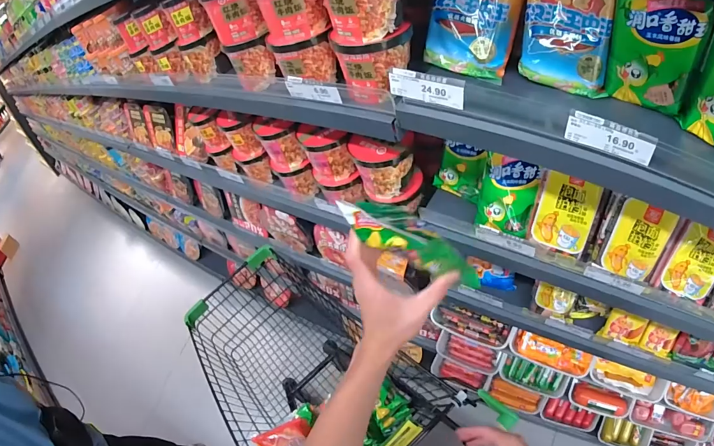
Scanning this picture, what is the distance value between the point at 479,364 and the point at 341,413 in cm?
82.6

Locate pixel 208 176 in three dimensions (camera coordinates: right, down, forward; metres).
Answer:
(-0.430, -0.136, 1.073)

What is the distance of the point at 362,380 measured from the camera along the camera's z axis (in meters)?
0.445

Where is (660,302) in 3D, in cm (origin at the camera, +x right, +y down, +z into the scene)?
(46.0, 11.7, 46.6)

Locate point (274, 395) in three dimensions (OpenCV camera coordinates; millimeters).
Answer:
(-291, 539, 1174)

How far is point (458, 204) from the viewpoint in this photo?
665 millimetres

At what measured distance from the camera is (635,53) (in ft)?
1.175

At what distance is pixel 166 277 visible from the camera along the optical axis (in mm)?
2062

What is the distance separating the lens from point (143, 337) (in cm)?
206.8

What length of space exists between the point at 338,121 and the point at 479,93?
229 mm

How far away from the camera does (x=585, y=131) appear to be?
0.362 meters

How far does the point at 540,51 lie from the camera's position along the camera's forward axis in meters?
0.427

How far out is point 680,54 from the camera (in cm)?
31.7

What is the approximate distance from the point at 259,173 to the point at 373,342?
0.570 m

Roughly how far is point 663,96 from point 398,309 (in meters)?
0.424

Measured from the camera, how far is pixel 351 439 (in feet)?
1.417
